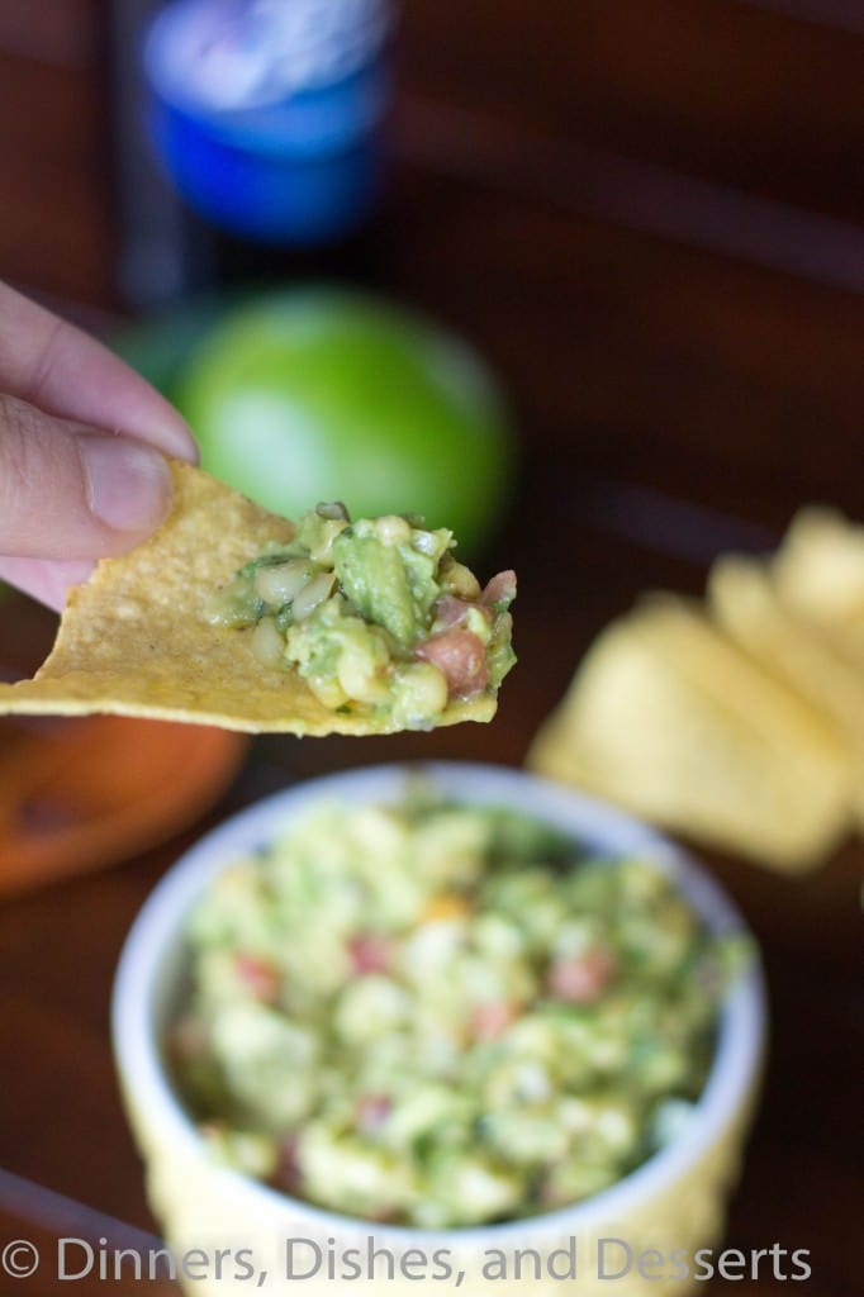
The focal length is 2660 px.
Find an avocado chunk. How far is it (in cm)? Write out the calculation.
Position in the image: (389, 580)
Opposite edges: (345, 528), (428, 627)
Size in pixels = sqrt((428 - 345)**2 + (627 - 528)**2) = 129 px
Physical size ~ 1.6 cm
Distance from the camera = focal length * physical size / size in pixels = 2660 * 1.6 / 129 = 33.0 cm
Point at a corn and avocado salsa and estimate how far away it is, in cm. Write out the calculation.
Position in the image: (444, 1012)
Opposite edges: (179, 1012), (716, 1016)
Size in pixels = sqrt((716 - 179)**2 + (1016 - 1012)**2) = 537 px
Physical size ~ 7.9 cm
Distance from the camera = focal length * physical size / size in pixels = 2660 * 7.9 / 537 = 39.1 cm
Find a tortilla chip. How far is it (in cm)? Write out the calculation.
Position in the image: (699, 740)
Opposite edges: (578, 671), (848, 820)
Size in pixels = sqrt((848 - 578)**2 + (820 - 671)**2) = 308 px
Physical size ~ 5.2 cm
Distance from the camera = focal length * physical size / size in pixels = 2660 * 5.2 / 308 = 44.9 cm
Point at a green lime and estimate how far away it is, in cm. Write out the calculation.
Position in the image: (349, 411)
Opposite edges: (188, 361), (513, 462)
Size in pixels = sqrt((513 - 188)**2 + (462 - 361)**2) = 340 px
Physical size ~ 6.2 cm
Distance from the camera = focal length * physical size / size in pixels = 2660 * 6.2 / 340 = 48.5 cm
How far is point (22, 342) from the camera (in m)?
0.39
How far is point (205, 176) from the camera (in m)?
0.56
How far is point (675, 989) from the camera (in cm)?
39.9
